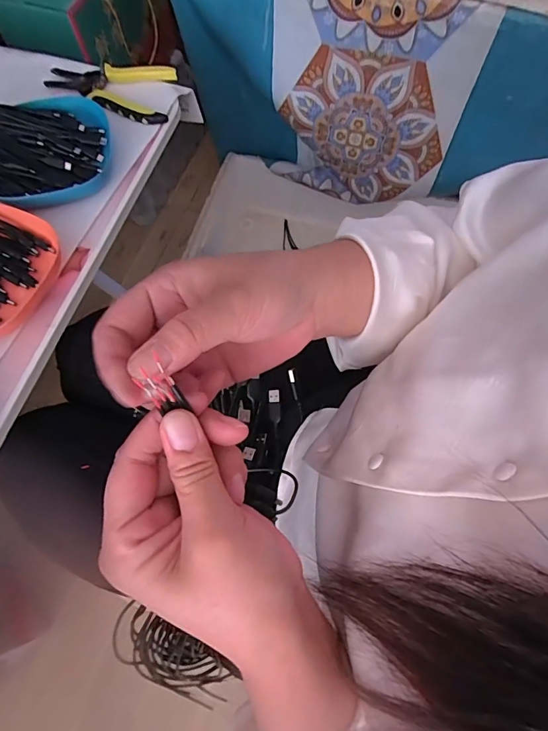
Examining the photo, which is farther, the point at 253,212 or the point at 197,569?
the point at 253,212

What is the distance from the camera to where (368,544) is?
0.229m

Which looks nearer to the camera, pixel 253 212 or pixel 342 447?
pixel 342 447

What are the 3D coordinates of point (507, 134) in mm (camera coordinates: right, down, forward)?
(372, -369, 681)

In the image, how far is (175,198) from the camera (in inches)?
44.58

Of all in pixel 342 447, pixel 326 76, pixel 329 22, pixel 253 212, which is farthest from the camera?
pixel 253 212

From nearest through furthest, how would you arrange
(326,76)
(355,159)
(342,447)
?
(342,447), (326,76), (355,159)

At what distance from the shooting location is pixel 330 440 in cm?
32.4

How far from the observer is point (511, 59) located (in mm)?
596

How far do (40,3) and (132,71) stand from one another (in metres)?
0.333

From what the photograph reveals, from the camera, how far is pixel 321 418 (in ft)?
1.303

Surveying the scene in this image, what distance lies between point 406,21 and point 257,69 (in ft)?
0.834

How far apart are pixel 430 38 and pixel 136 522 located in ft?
2.442

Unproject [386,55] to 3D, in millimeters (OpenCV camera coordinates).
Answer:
(171, -471, 649)

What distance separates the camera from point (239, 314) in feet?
0.670

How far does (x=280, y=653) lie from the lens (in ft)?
0.602

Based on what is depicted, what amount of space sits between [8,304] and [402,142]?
2.247ft

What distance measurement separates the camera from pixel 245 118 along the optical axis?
848 millimetres

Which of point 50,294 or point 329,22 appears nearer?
point 50,294

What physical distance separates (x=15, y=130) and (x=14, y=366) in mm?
261

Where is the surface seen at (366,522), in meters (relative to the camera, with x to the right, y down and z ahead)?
(0.052, 0.088, 0.238)

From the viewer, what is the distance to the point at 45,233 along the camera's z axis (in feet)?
1.379

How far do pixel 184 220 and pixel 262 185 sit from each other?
0.234 metres
